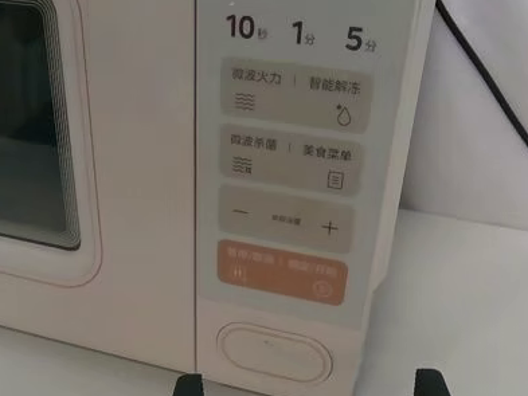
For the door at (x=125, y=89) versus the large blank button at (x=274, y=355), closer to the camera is the door.
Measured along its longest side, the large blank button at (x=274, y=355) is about 0.055 m.
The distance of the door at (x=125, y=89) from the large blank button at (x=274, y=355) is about 0.137 m.
